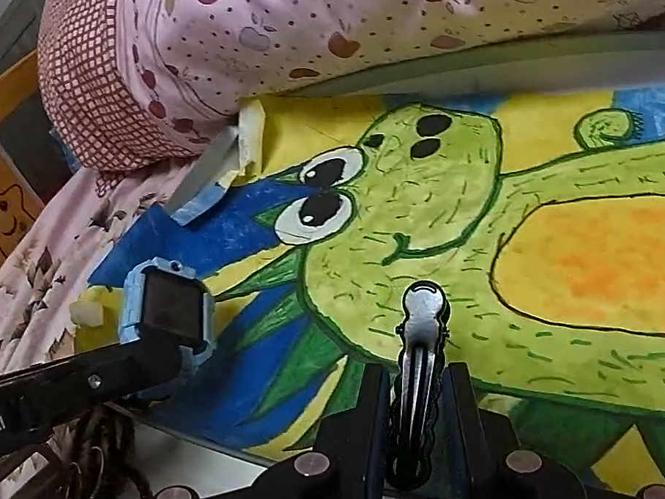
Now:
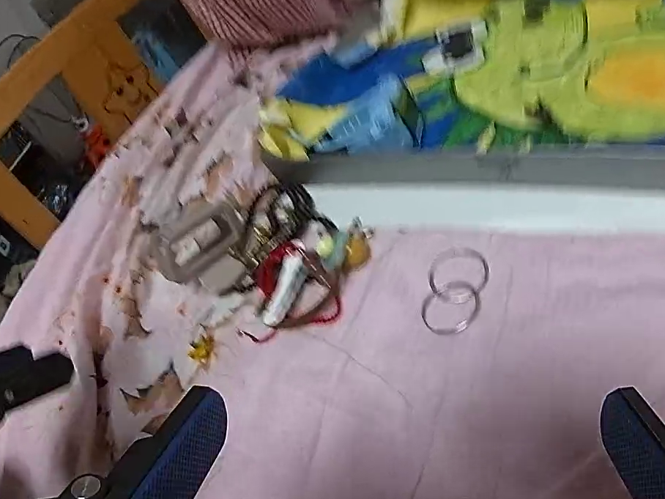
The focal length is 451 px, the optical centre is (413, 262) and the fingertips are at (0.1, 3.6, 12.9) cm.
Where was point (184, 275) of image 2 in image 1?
out of view
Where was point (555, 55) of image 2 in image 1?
[451, 210]
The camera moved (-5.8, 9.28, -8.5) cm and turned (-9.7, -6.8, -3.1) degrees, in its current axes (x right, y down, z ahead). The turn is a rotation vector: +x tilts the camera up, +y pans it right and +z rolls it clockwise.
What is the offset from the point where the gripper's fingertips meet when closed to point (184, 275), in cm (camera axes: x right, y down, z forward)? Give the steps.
Match in image 1: out of view, so can't triangulate
Estimated depth ~ 29.5 cm
Right of the camera ~ -16.5 cm
Down from the camera ~ 0.9 cm
Offset = (right, down, depth) - fingertips = (-16.5, 0.9, 29.5) - (0.1, 3.6, 12.9) = (-16.6, -2.7, 16.6) cm
Is that point where the fingertips would close? no
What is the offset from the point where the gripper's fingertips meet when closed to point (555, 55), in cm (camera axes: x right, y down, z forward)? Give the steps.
Match in image 1: (451, 210)
Lens distortion: too large to triangulate
Estimated depth ~ 29.3 cm
Right of the camera ~ 10.4 cm
Down from the camera ~ -15.2 cm
Offset = (right, down, depth) - fingertips = (10.4, -15.2, 29.3) - (0.1, 3.6, 12.9) = (10.3, -18.8, 16.4) cm
Is that point where the fingertips would close? no
